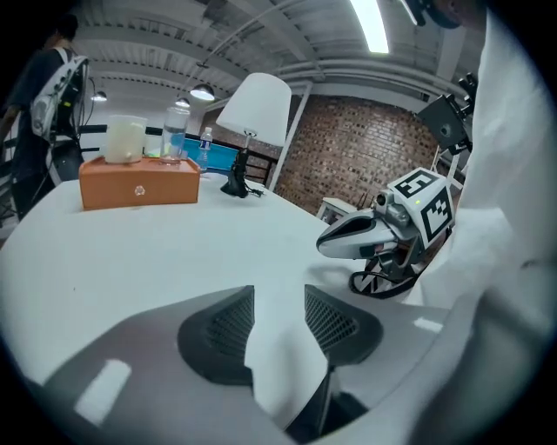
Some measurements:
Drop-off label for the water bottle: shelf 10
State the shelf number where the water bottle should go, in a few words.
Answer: Shelf 10
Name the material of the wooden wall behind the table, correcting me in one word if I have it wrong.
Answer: Brick
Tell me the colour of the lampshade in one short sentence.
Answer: The lampshade is white.
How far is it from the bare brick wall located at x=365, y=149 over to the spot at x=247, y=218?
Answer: 204.8 cm.
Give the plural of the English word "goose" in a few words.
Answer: The plural is "geese".
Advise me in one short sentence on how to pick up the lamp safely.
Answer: Grip it by its dark base and keep its cord from snagging.
